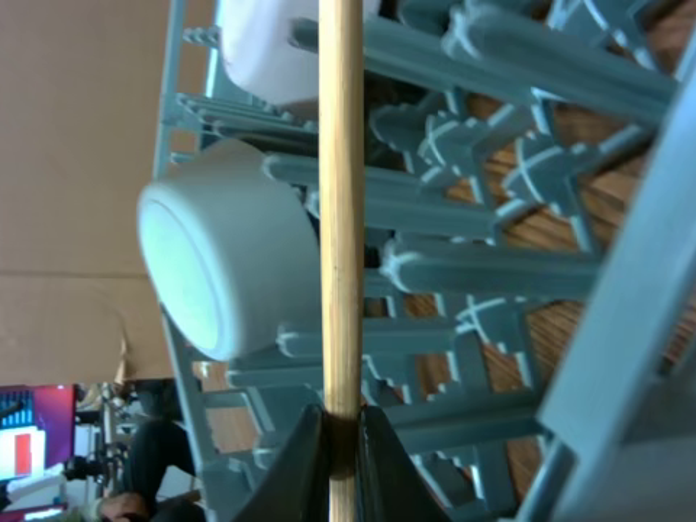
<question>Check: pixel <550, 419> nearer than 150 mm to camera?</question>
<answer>yes</answer>
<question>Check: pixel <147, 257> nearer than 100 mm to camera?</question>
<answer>no</answer>
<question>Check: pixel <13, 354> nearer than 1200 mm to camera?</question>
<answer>yes</answer>
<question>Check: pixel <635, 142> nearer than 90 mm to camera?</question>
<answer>no</answer>
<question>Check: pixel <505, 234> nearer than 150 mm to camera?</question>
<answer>no</answer>
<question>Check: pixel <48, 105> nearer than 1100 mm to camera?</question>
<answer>yes</answer>
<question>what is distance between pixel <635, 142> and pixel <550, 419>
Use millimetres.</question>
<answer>120 mm</answer>
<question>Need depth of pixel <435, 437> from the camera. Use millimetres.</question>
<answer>I'd estimate 147 mm.</answer>
